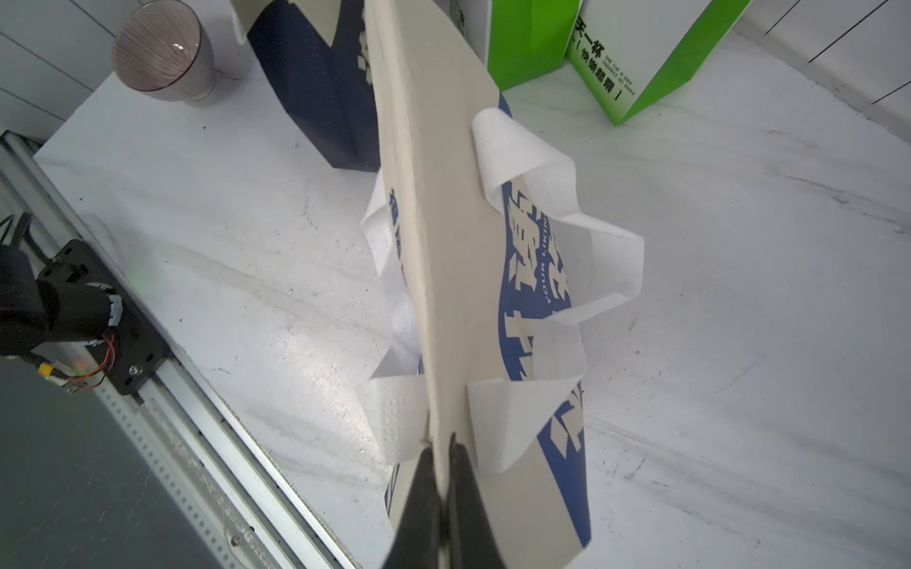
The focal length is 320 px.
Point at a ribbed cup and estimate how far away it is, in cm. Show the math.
Location: (163, 55)
Opposite edges: (112, 50), (212, 50)
Size in pixels = 212 − 112 = 100 px
Physical size ≈ 12.8 cm
Depth = focal length × physical size / size in pixels = 320 × 12.8 / 100 = 41.0 cm
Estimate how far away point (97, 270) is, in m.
0.394
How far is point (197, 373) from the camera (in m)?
0.377
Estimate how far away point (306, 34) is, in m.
0.228
